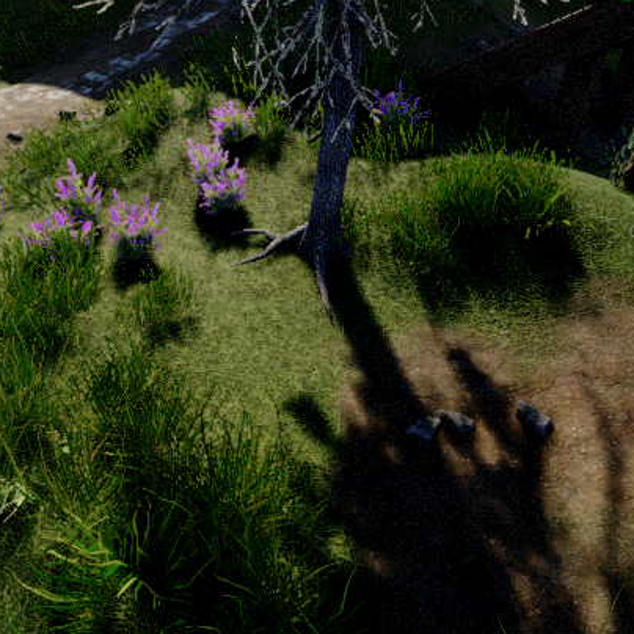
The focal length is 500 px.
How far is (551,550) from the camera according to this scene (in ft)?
9.79

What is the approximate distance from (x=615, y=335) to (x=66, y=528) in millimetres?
4030

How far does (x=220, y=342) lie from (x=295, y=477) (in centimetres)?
149

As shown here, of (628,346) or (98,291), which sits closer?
(628,346)

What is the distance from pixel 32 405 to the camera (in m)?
3.33

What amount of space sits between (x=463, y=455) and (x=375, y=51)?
747 centimetres

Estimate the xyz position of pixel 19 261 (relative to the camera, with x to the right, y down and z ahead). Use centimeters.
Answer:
(-284, -54, 462)

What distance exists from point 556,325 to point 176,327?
3.20 metres

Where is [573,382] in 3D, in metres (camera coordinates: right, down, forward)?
(1.92, 0.48, 3.93)

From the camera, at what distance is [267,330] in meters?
4.45

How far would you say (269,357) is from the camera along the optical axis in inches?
166

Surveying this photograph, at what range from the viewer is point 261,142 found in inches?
269

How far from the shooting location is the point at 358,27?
12.7 feet

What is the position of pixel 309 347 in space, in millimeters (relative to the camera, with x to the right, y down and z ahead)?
(-74, 245, 4283)

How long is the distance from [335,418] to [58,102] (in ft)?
30.1

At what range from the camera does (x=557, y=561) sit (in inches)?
115

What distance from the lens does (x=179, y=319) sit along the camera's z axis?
4.48 metres

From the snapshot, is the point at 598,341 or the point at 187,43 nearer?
the point at 598,341

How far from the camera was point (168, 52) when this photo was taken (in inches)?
396

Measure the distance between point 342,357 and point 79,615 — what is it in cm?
247

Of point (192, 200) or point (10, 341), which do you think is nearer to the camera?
point (10, 341)

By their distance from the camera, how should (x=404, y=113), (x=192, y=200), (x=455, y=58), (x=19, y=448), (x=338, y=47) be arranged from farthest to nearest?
(x=455, y=58) > (x=404, y=113) > (x=192, y=200) > (x=338, y=47) > (x=19, y=448)

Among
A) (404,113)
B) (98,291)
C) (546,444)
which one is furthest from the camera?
(404,113)
